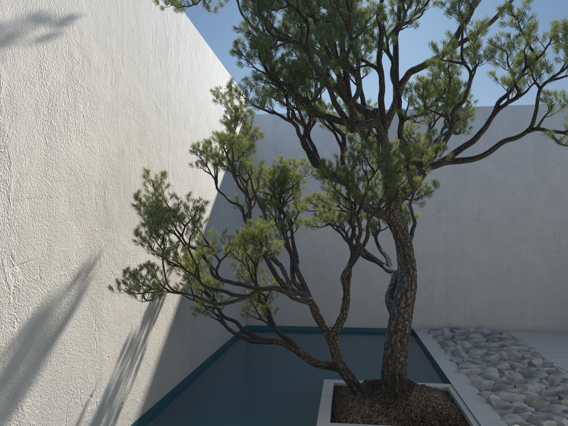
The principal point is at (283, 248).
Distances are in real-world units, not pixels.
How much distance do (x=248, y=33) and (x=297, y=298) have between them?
161cm

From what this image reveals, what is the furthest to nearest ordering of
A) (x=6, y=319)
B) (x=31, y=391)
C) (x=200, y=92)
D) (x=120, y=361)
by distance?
(x=200, y=92) → (x=120, y=361) → (x=31, y=391) → (x=6, y=319)

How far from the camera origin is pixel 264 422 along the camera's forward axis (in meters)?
3.21

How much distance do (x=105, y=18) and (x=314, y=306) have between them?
215cm

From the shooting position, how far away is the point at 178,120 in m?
3.89

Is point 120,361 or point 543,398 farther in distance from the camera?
point 543,398

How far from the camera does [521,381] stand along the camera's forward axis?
151 inches

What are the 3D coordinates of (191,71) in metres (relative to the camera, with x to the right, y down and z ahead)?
(-0.79, -1.51, 4.19)

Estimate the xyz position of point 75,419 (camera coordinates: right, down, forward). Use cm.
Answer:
(-103, 84, 242)

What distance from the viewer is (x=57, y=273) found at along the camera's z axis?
227cm

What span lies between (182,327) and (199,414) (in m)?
0.83

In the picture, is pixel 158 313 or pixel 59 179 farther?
pixel 158 313

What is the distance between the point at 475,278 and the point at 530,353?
1401 mm

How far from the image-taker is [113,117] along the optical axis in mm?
2811

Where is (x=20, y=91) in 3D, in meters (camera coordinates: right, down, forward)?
(-1.08, -0.64, 2.01)

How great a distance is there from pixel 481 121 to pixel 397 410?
13.8 feet

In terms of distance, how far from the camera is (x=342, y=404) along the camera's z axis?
3364 mm

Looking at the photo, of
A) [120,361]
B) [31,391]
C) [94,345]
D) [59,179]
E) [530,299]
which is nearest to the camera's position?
[31,391]

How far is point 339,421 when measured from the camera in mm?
3126

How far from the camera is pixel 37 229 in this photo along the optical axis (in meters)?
2.12

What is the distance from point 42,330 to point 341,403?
203 centimetres

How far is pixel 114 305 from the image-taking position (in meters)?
2.82

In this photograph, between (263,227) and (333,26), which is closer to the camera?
(333,26)
